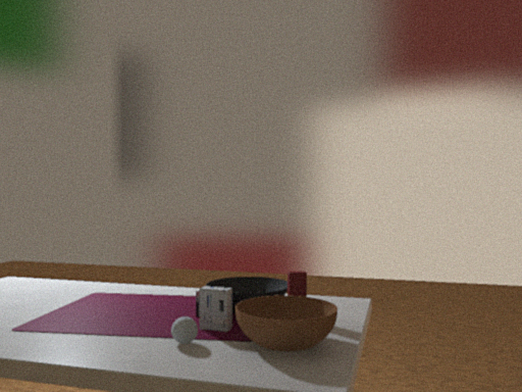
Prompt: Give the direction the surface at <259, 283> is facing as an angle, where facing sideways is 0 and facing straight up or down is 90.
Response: 35°

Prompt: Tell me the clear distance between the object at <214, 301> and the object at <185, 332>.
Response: 0.05 m

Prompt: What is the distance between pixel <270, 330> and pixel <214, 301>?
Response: 0.16 m

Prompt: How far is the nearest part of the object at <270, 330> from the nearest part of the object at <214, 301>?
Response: 0.03 m

